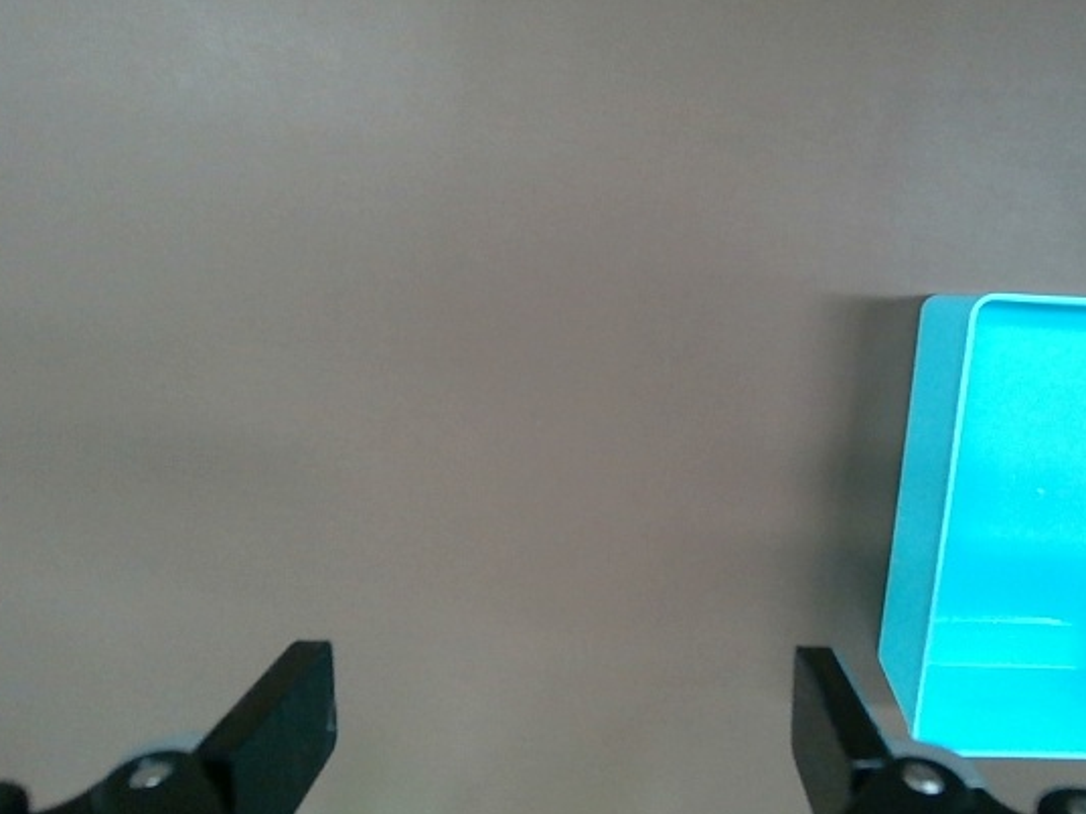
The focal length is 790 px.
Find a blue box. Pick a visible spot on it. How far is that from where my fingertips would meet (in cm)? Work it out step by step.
Where the fingertips would meet: pixel (571, 661), depth ≈ 16.4 cm
Blue box: pixel (1074, 614), depth ≈ 63.1 cm
Forward = object depth − fingertip depth = 63.1 − 16.4 = 46.7 cm
Right of the fingertips ≈ 37.8 cm
Down from the fingertips ≈ 13.4 cm
Total distance = √(forward² + right² + down²) = √(46.7² + 37.8² + 13.4²) = 61.6 cm
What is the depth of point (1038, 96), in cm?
54.8
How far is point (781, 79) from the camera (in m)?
0.541
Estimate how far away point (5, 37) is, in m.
0.524
